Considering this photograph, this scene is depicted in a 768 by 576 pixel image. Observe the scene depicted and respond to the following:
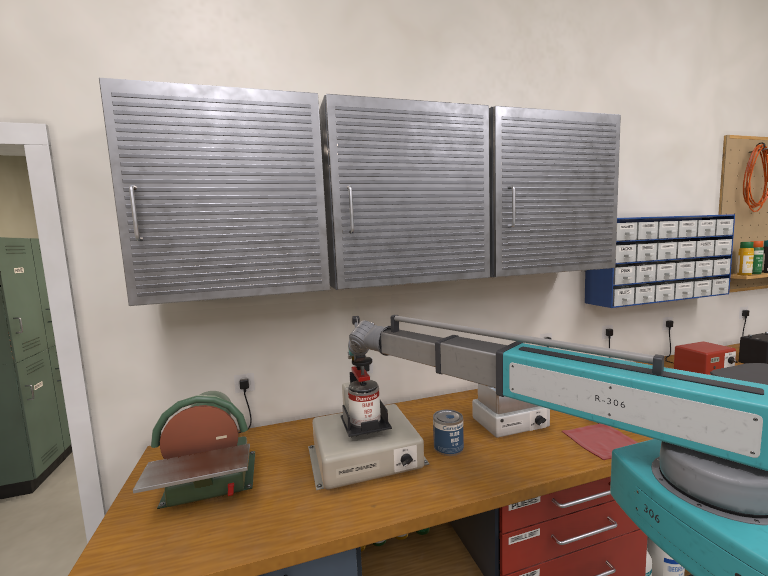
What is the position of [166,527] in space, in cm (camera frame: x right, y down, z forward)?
(-60.7, 66.8, 103.4)

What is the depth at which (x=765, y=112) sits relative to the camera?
2281 mm

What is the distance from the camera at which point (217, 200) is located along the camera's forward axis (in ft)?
3.82

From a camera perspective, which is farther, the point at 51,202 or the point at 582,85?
the point at 582,85

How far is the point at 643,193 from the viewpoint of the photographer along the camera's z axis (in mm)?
2071

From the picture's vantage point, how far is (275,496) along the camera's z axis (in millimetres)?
1142

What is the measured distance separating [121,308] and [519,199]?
5.220 ft

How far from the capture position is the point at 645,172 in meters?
2.06

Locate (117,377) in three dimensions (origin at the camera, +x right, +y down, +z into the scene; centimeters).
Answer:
(-102.0, 34.3, 141.9)

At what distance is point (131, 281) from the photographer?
111.9cm

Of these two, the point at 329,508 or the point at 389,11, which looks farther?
the point at 389,11

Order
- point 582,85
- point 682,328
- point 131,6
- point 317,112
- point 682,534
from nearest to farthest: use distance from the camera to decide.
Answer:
1. point 682,534
2. point 317,112
3. point 131,6
4. point 582,85
5. point 682,328

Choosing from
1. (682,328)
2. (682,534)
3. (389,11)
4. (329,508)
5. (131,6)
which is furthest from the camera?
(682,328)

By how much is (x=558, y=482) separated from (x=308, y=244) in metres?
1.11

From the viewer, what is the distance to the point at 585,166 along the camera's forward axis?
5.079 ft

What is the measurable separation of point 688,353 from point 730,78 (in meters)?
1.64

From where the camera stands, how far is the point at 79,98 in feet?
4.24

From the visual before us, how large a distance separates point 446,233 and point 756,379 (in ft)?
3.05

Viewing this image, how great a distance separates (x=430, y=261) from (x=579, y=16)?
5.039 ft

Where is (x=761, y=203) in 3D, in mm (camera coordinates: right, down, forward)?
(2376, -532, 2333)

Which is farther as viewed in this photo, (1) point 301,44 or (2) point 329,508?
(1) point 301,44

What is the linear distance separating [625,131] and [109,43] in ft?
7.74

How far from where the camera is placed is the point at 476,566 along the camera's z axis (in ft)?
4.34
